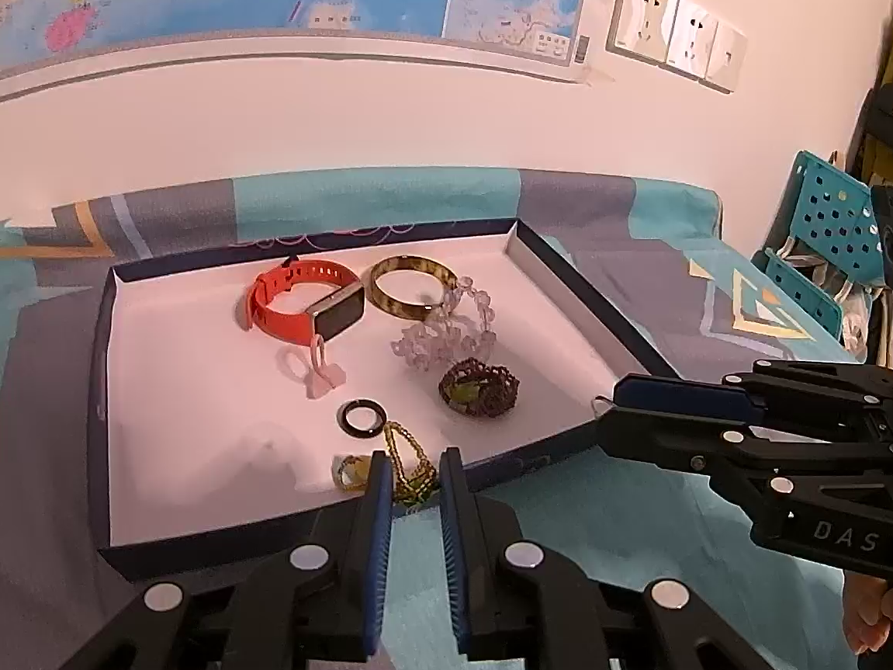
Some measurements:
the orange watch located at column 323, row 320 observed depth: 10.2 in
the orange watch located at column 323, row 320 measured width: 2.7 in
